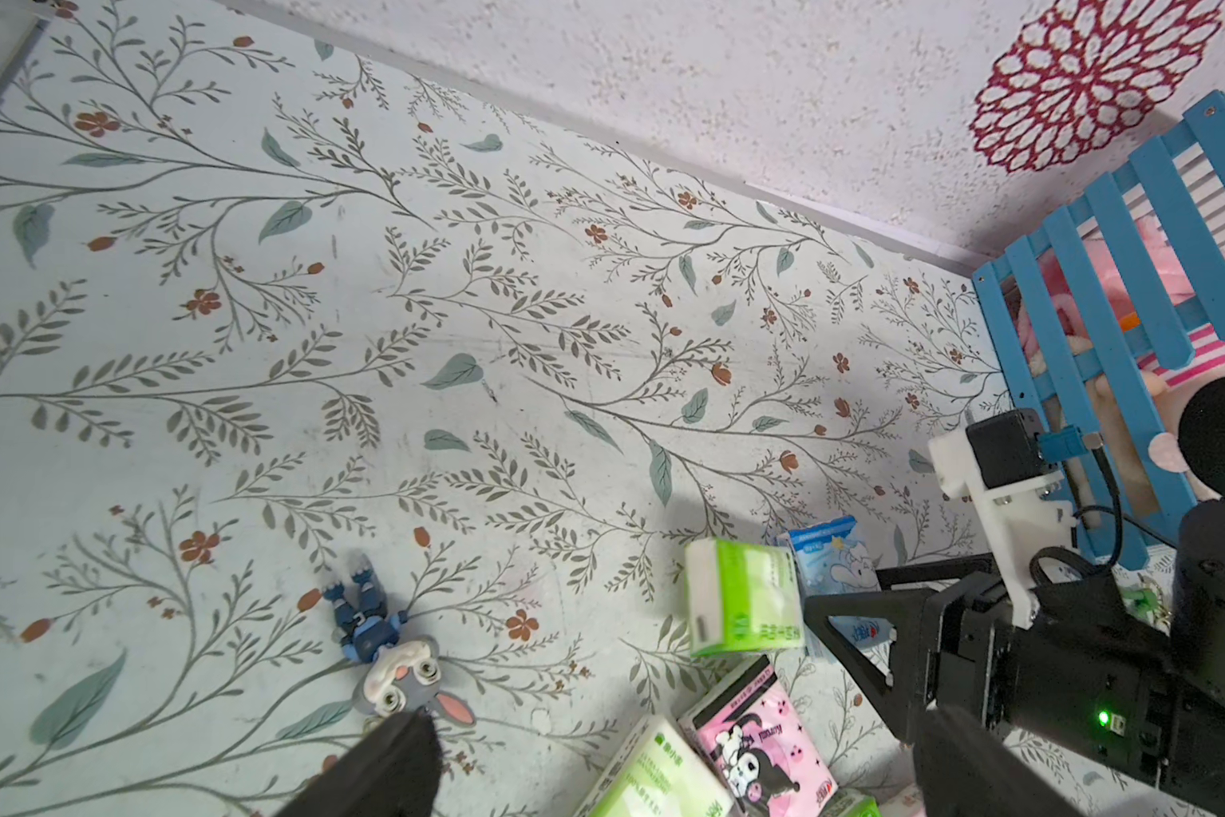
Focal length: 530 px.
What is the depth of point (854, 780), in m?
0.319
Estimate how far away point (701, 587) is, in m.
0.285
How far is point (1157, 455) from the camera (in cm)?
40.8
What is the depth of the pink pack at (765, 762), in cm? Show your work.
Physical size ≈ 5.2 cm
Edge pixels: (726, 784), (810, 737)
Apparent size = √((810 − 726)² + (784 − 737)²) = 96 px
Distance = focal length × physical size ÷ apparent size = 530 × 5.2 ÷ 96 = 28.7 cm
